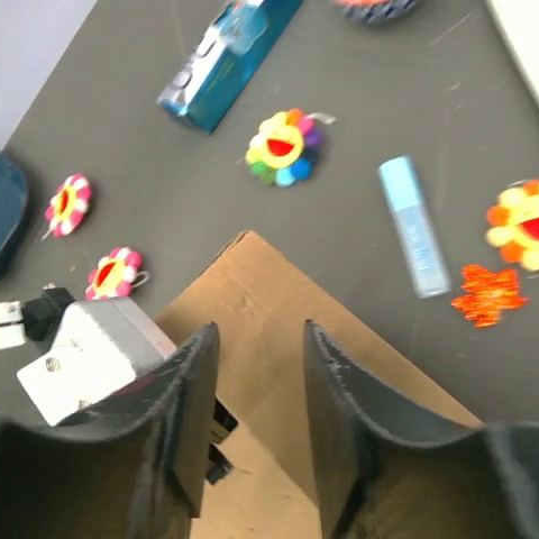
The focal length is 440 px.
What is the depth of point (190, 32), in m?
0.519
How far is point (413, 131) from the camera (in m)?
0.380
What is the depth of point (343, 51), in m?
0.432
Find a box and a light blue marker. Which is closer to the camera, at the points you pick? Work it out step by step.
Box: at (240, 38), depth ≈ 44.0 cm
Light blue marker: at (400, 184), depth ≈ 35.4 cm
Compare the depths: 35.4 < 44.0
Closer to the camera: light blue marker
